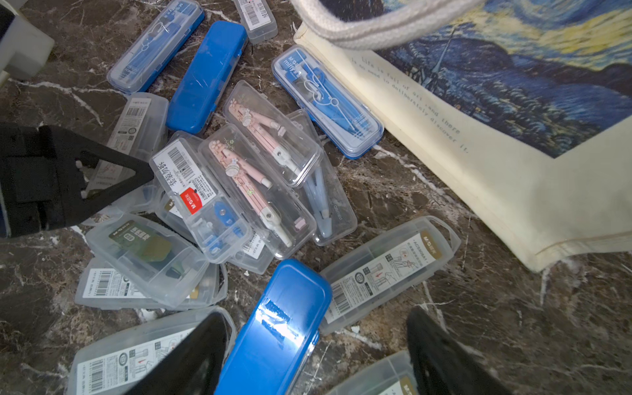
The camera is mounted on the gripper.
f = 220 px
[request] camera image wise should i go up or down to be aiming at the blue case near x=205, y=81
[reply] Up.
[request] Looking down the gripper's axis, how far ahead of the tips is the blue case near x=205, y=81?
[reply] 23.7 cm.
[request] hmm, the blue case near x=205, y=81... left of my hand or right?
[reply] Left.
